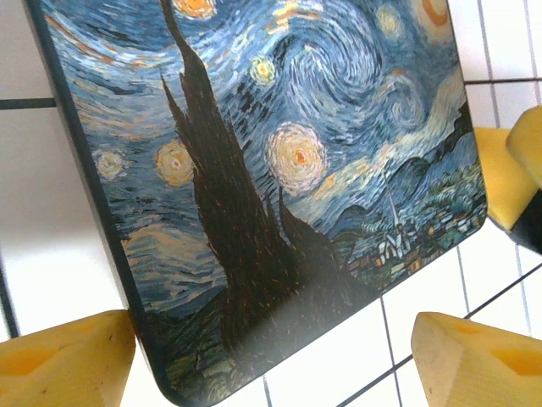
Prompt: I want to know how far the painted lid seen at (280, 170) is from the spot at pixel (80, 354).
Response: approximately 0.070 m

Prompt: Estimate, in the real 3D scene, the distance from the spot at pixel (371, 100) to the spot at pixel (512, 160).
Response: approximately 0.103 m

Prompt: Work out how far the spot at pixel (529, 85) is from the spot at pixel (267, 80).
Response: approximately 0.398 m

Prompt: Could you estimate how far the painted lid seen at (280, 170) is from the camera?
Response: approximately 0.106 m

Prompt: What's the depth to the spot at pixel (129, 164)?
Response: approximately 0.084 m

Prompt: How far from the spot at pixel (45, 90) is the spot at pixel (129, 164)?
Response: approximately 0.089 m

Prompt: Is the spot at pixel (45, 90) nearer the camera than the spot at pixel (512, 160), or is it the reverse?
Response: the spot at pixel (45, 90)

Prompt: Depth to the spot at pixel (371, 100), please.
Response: approximately 0.128 m

